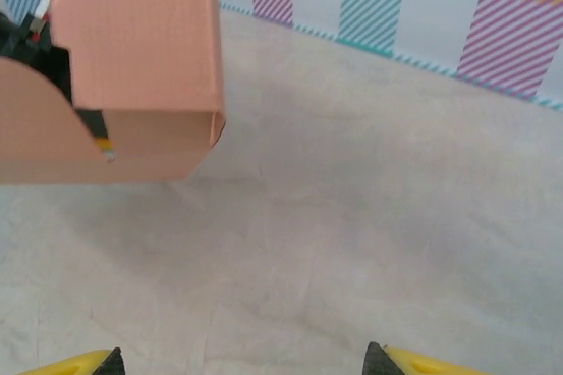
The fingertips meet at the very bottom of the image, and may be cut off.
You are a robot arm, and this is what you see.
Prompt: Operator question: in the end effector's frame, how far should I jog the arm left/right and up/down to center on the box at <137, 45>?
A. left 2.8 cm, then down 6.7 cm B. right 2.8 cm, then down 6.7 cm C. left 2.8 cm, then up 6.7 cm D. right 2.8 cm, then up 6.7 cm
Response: C

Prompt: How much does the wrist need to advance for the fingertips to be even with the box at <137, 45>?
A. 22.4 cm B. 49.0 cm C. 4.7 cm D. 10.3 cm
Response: C

